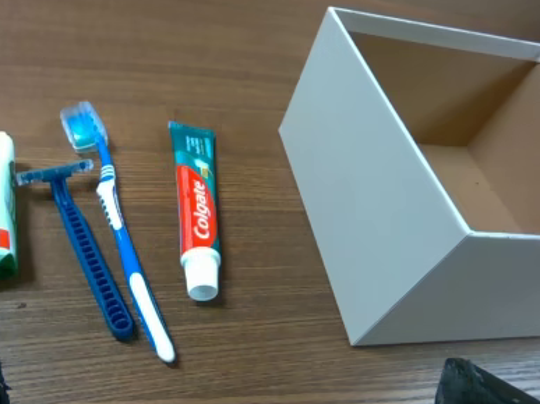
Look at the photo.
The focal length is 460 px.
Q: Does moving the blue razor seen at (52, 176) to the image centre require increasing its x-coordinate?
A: yes
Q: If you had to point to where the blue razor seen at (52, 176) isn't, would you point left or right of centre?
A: right
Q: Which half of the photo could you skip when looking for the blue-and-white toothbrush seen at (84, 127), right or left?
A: right
